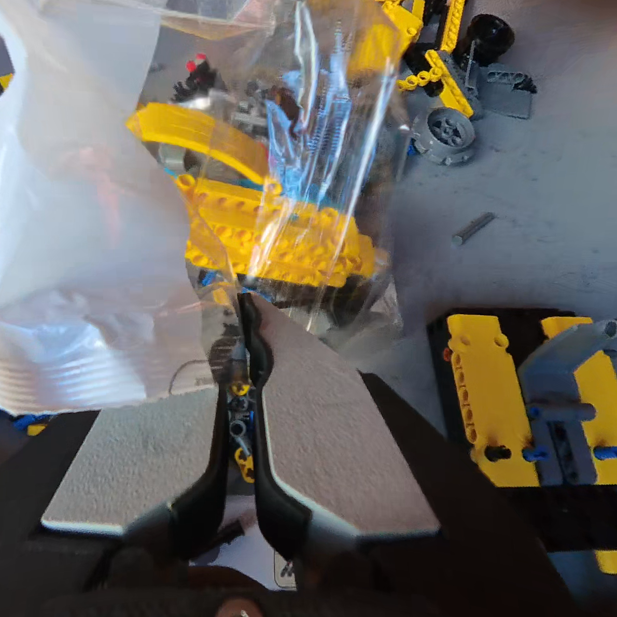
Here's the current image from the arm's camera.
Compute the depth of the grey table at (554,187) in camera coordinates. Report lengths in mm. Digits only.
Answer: 296
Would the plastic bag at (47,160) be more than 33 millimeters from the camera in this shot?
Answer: yep
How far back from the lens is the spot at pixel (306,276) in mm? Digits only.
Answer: 147
